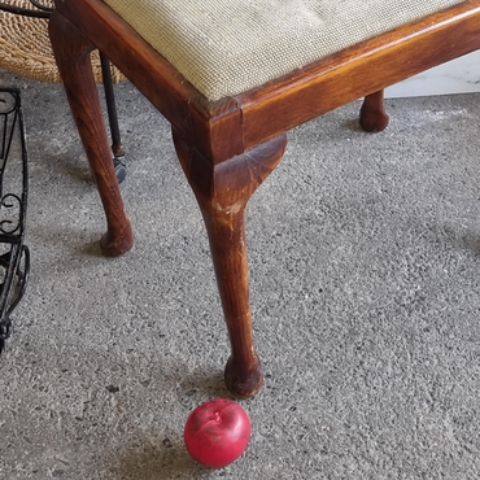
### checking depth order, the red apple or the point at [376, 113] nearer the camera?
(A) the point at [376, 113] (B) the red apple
(B) the red apple

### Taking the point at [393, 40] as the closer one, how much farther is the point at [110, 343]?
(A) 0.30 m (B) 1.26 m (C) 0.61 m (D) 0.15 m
(A) 0.30 m

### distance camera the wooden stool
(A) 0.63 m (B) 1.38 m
(B) 1.38 m

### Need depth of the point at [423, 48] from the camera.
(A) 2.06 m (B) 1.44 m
(B) 1.44 m

